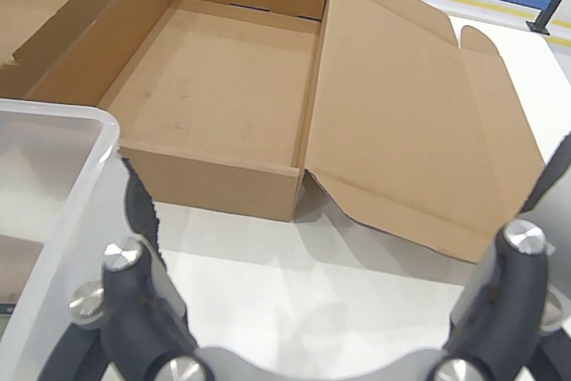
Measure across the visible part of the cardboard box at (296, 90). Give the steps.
Real size ≈ 48.3 cm
Edge pixels: (70, 47), (532, 136)
Size in pixels = √((532 − 70)² + (136 − 47)²) = 470 px
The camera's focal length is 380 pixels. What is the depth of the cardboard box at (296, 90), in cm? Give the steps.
Depth = focal length × real size / size in pixels = 380 × 48.3 / 470 = 39.1 cm
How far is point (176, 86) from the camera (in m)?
0.390
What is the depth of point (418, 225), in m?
0.264
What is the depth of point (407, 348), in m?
0.258
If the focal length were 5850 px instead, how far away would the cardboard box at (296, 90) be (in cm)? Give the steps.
Depth = focal length × real size / size in pixels = 5850 × 48.3 / 470 = 601.2 cm
